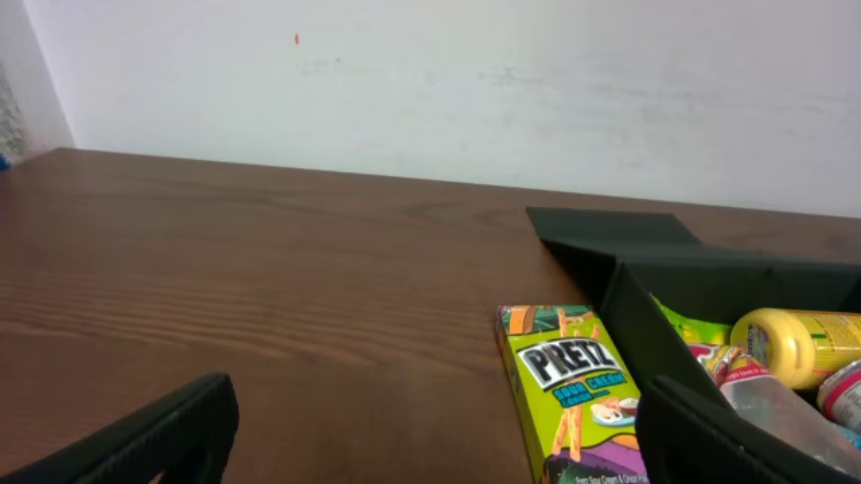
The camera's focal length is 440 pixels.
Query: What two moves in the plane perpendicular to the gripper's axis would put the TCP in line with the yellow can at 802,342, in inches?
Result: The gripper should go 9.8 inches to the right and 4.6 inches down.
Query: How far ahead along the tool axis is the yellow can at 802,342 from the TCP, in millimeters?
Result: That'd be 163 millimeters.
